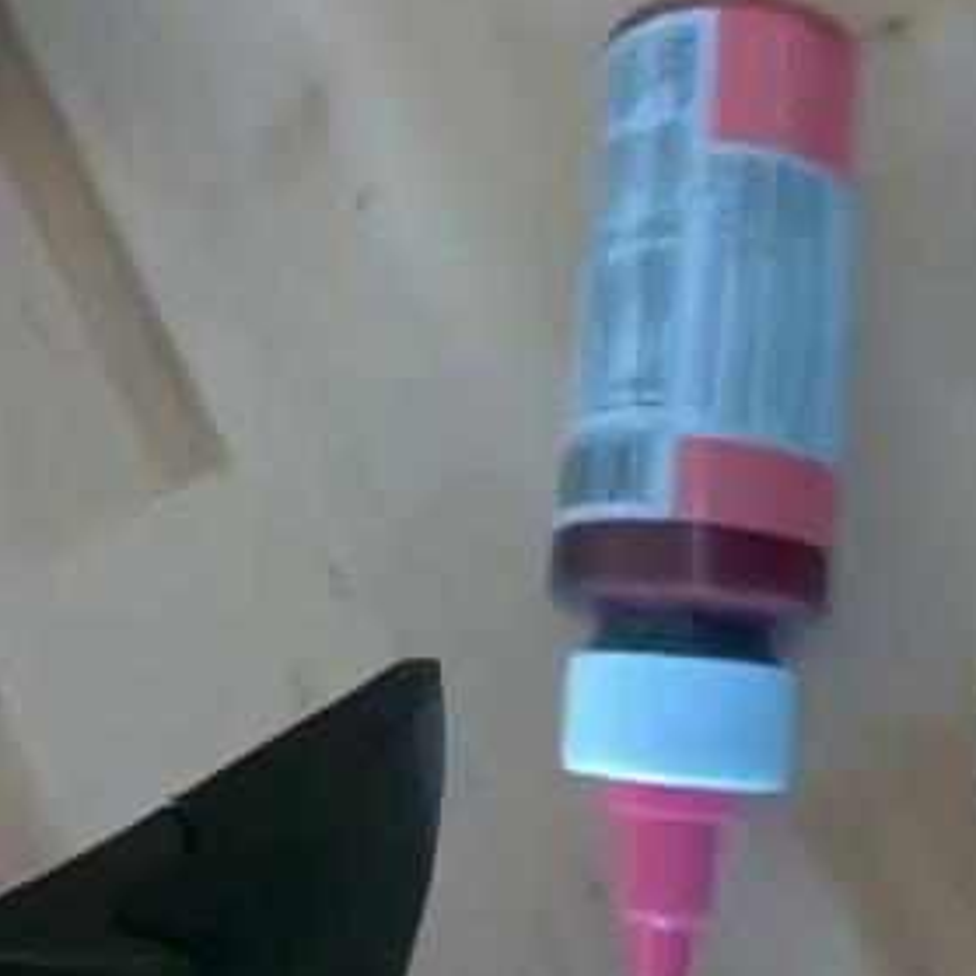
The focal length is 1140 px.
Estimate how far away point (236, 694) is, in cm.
15.6
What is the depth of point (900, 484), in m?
0.159
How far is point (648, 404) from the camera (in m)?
0.129
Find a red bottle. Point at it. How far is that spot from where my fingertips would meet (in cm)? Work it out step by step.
Where the fingertips would meet: pixel (724, 712), depth ≈ 11.0 cm
Red bottle: pixel (708, 260), depth ≈ 13.1 cm
Forward = object depth − fingertip depth = 13.1 − 11.0 = 2.1 cm
Right of the fingertips ≈ 0.0 cm
Down from the fingertips ≈ -4.8 cm
Straight-line distance = √(forward² + right² + down²) = √(2.1² + 0.0² + (-4.8)²) = 5.2 cm
